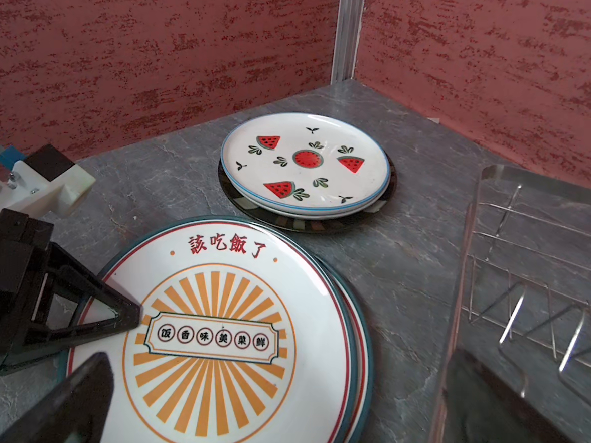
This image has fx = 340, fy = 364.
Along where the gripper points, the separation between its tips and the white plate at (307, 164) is 12.9 inches.
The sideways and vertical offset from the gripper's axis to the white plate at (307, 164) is 1.9 inches right and 3.5 inches down.
